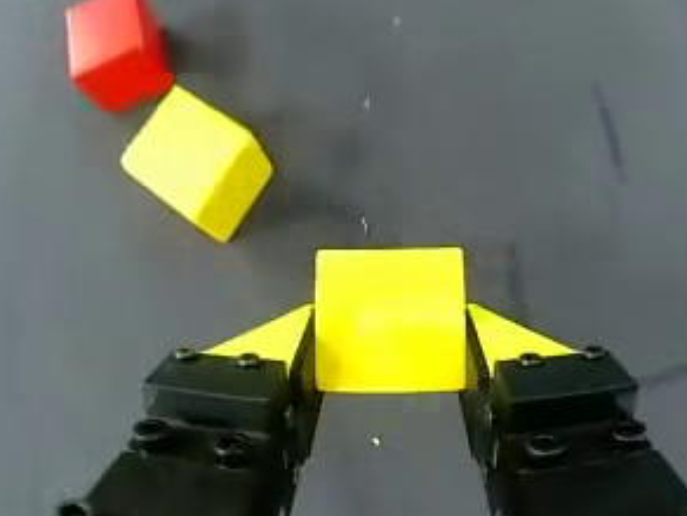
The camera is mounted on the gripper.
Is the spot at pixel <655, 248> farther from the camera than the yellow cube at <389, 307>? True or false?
True
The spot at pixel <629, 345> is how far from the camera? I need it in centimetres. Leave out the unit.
14.4
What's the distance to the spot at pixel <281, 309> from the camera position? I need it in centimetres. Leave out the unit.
15.7
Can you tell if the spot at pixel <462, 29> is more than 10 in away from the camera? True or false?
False
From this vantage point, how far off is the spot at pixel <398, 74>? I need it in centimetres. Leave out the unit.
16.5
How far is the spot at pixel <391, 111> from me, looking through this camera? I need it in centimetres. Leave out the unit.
16.3
